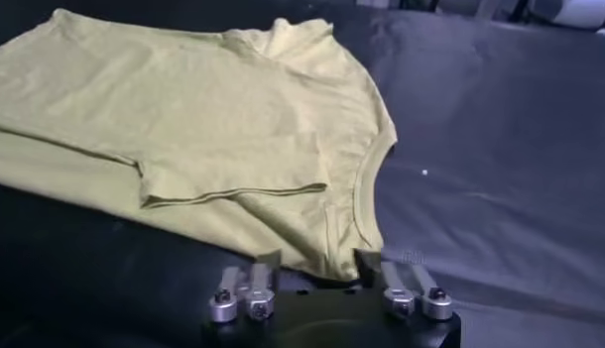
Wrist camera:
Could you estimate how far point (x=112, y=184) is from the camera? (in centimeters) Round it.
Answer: 32 cm.
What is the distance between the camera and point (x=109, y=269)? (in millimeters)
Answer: 266 mm.
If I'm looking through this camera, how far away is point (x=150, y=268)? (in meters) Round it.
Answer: 0.27 m.
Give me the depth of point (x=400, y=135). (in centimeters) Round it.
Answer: 37 cm.
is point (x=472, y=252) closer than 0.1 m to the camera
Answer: No.
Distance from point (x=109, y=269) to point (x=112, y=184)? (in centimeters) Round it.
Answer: 9 cm.
